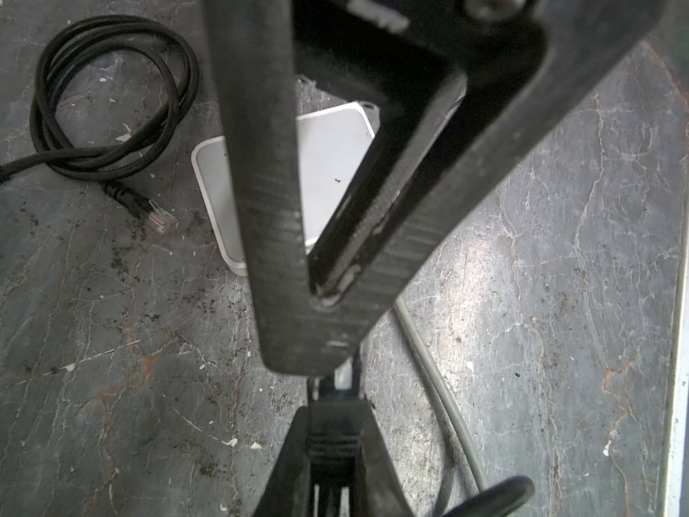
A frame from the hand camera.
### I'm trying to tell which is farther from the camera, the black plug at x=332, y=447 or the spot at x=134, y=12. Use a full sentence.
Of the black plug at x=332, y=447 and the spot at x=134, y=12, the more remote from the camera is the spot at x=134, y=12.

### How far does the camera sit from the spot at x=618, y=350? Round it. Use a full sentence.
The spot at x=618, y=350 appears at a camera distance of 21 centimeters.

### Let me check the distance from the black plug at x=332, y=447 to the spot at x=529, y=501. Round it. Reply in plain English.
Straight-line distance, the black plug at x=332, y=447 to the spot at x=529, y=501: 17 centimeters.

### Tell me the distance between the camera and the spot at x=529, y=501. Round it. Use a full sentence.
The range from the camera to the spot at x=529, y=501 is 18 centimeters.

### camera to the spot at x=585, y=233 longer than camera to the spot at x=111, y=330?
yes

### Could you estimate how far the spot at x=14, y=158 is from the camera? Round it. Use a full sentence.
The depth of the spot at x=14, y=158 is 18 centimeters.

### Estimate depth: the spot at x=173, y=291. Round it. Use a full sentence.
The distance between the lens and the spot at x=173, y=291 is 18 centimeters.

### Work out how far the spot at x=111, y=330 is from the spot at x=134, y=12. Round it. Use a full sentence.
The spot at x=111, y=330 and the spot at x=134, y=12 sit about 20 centimeters from each other.

